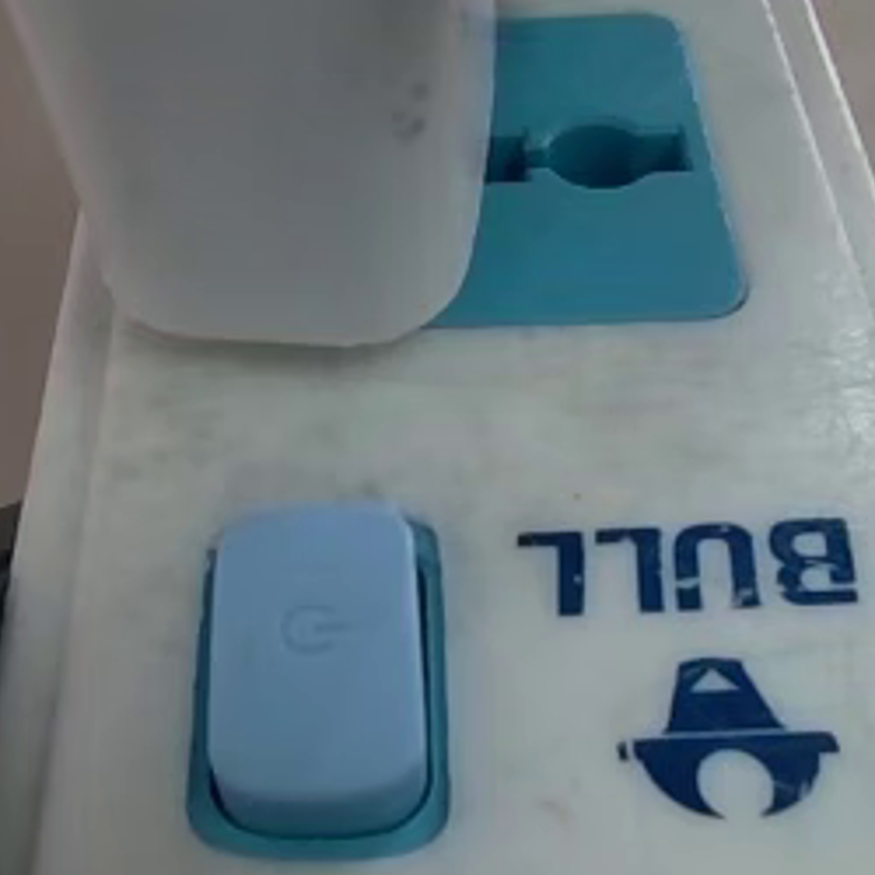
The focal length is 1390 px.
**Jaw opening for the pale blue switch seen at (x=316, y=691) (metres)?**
The pale blue switch seen at (x=316, y=691) has a width of 0.011 m.

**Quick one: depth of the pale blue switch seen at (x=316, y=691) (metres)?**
From where the picture was taken, the pale blue switch seen at (x=316, y=691) is about 0.070 m away.

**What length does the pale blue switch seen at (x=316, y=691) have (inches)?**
The maximum extent of the pale blue switch seen at (x=316, y=691) is roughly 0.7 in.

